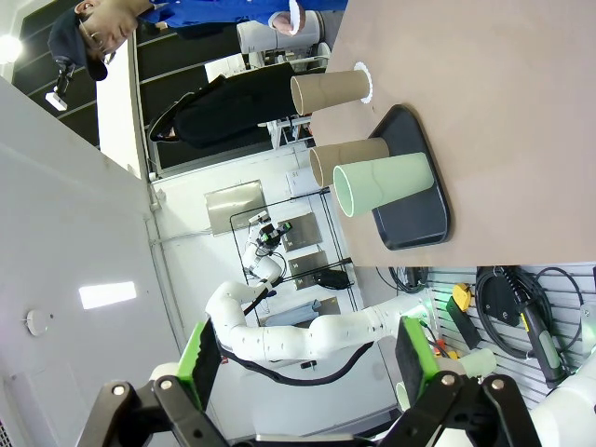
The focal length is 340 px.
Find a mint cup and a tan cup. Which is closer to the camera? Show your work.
Mint cup: at (367, 185), depth ≈ 51.1 cm
Tan cup: at (326, 157), depth ≈ 65.4 cm
Comparison: 51.1 < 65.4
Answer: mint cup
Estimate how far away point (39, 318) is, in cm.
150.6
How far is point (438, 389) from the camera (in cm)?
9.0
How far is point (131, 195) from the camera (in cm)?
352.9
